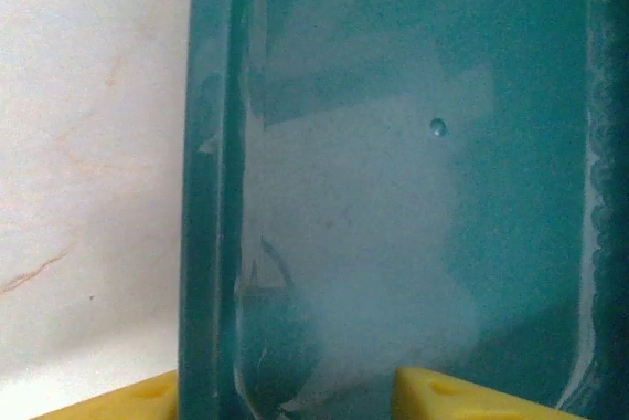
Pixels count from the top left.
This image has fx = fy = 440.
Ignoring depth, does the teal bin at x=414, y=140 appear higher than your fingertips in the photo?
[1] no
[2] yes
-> 2
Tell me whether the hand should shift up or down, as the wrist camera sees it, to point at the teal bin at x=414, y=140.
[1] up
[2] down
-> 1
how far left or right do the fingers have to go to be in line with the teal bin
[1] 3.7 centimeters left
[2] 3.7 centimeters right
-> 2
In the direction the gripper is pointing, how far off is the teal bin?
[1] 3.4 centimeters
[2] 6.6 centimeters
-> 2
